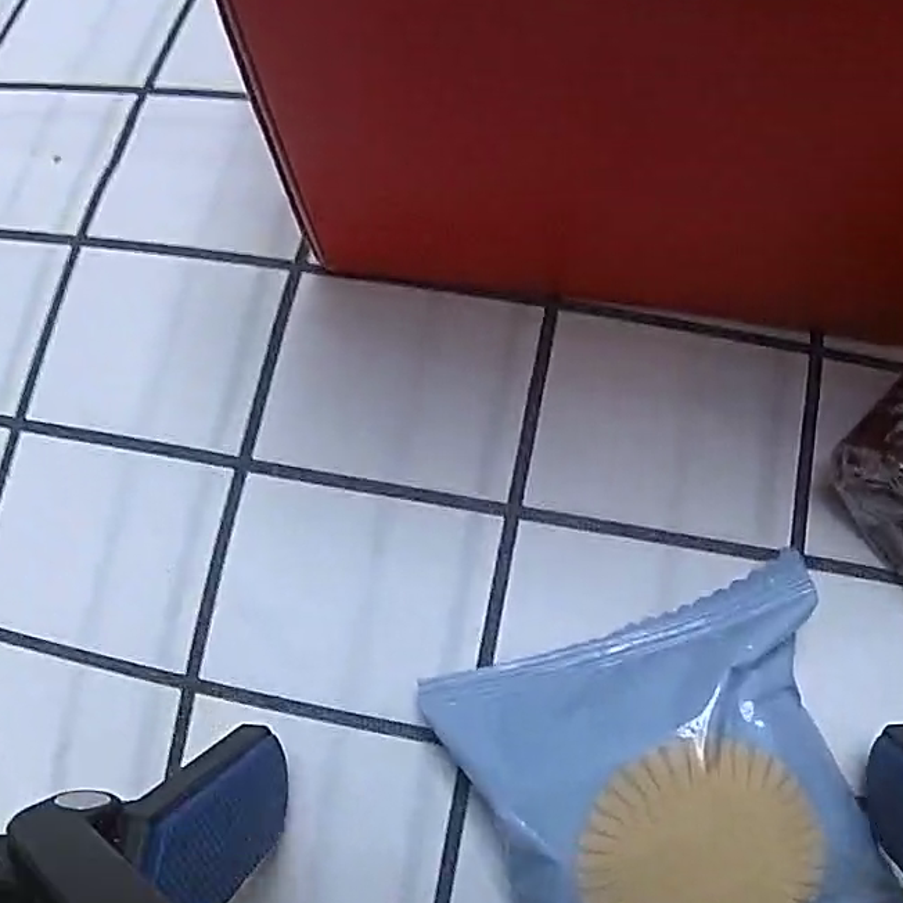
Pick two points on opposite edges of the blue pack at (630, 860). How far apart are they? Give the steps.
Actual size ≈ 5.2 cm
Endpoints: (514, 902), (846, 784)
Apparent size = √((846 - 514)² + (902 - 784)²) = 352 px
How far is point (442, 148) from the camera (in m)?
0.138
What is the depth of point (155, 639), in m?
0.161
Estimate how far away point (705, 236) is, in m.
0.152
